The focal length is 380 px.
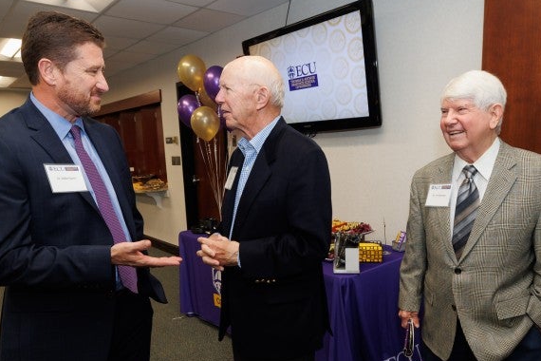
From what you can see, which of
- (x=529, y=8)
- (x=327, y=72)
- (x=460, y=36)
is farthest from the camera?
(x=327, y=72)

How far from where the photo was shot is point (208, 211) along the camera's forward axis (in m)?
4.93

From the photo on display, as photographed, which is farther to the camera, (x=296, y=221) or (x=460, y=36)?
(x=460, y=36)

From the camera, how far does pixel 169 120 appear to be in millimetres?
5092

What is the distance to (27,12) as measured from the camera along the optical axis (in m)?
3.31

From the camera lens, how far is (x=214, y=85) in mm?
3217

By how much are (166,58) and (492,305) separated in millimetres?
4665

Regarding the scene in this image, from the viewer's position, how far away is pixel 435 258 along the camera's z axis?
144cm

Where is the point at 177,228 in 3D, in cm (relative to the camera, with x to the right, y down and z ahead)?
(-128, 66, 528)

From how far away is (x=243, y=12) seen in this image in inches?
139

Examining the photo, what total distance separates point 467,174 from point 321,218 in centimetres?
62

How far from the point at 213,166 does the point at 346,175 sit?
82.4 inches

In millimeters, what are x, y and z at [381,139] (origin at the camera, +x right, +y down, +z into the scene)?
(793, -296, 2746)

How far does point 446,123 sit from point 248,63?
763 mm

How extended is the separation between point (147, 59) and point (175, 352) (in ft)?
13.0

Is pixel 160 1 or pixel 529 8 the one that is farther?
pixel 160 1

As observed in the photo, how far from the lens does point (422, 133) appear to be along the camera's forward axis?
98.8 inches

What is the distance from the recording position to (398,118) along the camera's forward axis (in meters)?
2.63

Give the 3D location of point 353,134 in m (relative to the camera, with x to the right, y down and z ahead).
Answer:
(0.64, -0.35, 2.93)

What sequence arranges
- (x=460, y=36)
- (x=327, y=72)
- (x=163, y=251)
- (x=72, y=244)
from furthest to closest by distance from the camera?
(x=163, y=251)
(x=327, y=72)
(x=460, y=36)
(x=72, y=244)

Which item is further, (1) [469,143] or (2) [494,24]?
(2) [494,24]

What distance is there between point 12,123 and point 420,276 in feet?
5.00

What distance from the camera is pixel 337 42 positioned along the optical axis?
269 centimetres
